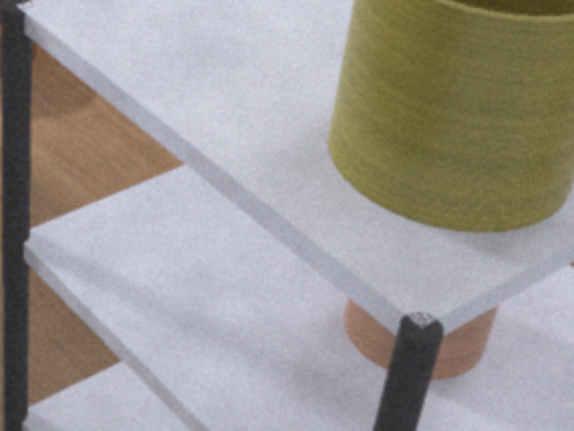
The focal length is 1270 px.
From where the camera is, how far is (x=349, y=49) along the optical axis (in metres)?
0.46

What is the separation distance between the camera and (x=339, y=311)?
24.44 inches

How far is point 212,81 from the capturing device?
519mm

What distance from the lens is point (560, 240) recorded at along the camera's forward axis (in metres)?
0.47

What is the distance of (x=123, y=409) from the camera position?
72.8 centimetres

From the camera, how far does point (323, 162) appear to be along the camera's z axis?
48.6cm
